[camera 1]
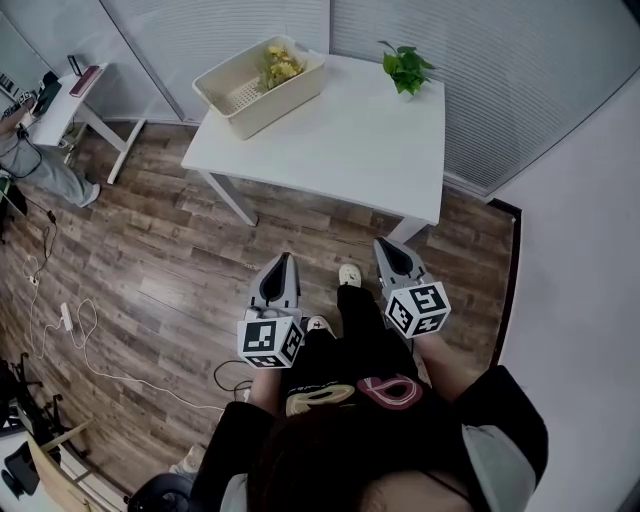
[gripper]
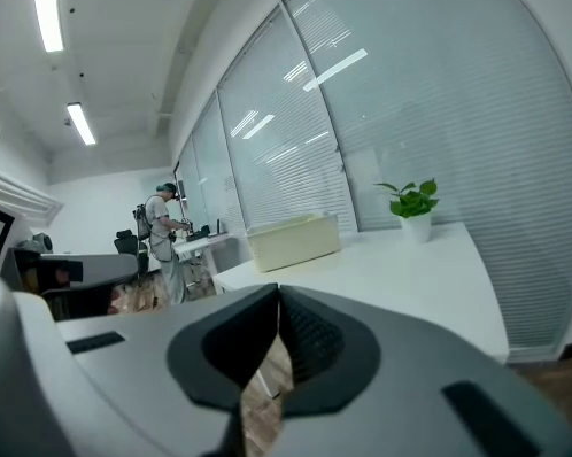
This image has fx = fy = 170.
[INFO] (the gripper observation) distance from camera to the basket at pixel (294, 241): 0.599 m
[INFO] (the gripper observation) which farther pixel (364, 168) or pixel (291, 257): Pixel (364, 168)
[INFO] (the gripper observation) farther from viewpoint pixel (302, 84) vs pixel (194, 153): Pixel (194, 153)
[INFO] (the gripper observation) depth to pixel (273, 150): 1.099 m
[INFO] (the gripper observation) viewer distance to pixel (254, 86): 1.040 m
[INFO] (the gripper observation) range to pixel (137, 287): 2.641 m
